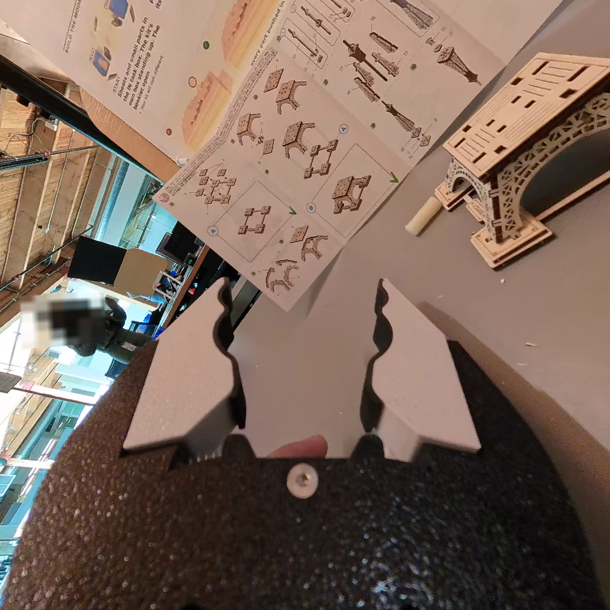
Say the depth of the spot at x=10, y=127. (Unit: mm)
3568
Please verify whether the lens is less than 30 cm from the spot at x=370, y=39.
Yes.
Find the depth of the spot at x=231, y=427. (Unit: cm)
7.3
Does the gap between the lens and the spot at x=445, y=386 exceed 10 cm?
No.
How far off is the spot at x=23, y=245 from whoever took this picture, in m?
4.813
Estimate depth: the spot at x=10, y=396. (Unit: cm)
437.4
